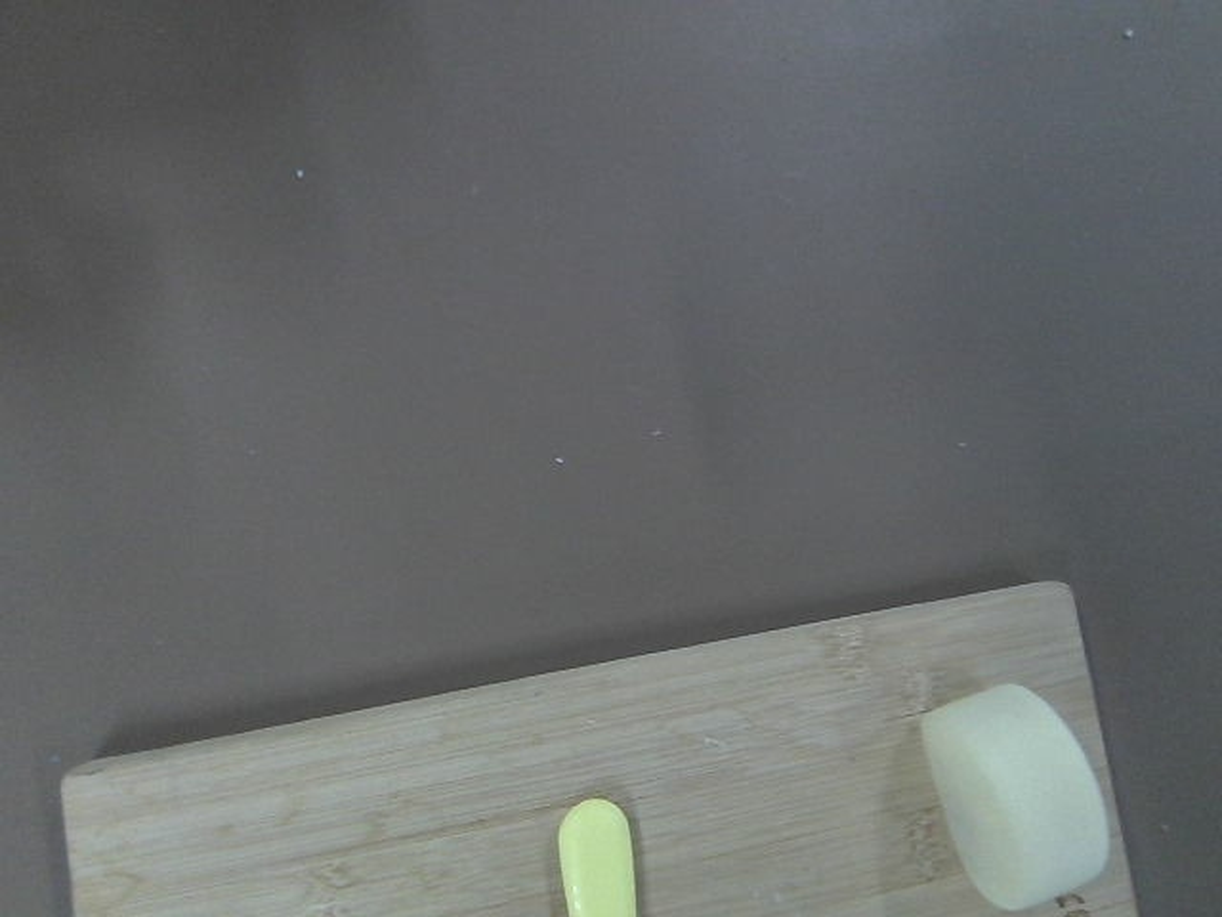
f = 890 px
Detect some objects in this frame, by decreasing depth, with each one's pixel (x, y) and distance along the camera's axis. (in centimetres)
- wooden cutting board: [783, 772], 28.6 cm
- yellow-green knife handle: [596, 860], 26.9 cm
- white cylindrical object: [1026, 816], 25.5 cm

